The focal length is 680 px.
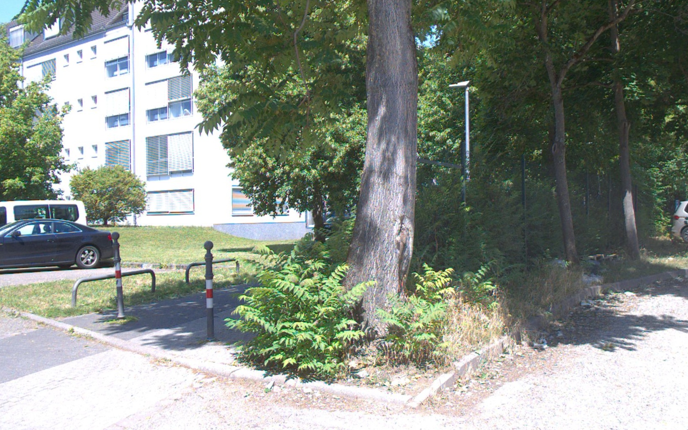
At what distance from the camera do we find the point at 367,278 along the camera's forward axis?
604 cm

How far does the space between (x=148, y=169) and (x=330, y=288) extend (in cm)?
3714

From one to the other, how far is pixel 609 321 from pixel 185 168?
3279 centimetres

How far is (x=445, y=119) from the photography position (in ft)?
68.1

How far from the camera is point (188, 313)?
9529 mm

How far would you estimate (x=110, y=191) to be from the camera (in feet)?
117

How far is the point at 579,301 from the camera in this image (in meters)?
9.69

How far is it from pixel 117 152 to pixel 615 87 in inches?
1364

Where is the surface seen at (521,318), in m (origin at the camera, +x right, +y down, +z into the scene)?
(1.92, 1.07, 7.39)

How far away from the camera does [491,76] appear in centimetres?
1354

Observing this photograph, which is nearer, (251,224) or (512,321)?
(512,321)

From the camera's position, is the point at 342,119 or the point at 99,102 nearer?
the point at 342,119

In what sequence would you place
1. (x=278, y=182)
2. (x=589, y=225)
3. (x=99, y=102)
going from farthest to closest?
(x=99, y=102)
(x=278, y=182)
(x=589, y=225)

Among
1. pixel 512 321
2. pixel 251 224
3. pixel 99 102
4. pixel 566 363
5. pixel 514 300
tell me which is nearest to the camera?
pixel 566 363

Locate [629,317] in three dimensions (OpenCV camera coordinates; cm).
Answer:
(358, 123, 857)

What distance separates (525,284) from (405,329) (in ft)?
12.5

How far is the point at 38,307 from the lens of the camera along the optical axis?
10.2 meters

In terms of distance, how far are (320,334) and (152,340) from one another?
8.83 ft

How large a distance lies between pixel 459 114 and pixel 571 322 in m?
12.9

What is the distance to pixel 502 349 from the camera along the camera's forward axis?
21.2 feet

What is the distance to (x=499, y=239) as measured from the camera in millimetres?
9796

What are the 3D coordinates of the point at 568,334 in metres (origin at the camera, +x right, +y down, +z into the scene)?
(2.47, 1.25, 7.51)

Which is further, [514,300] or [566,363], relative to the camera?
[514,300]
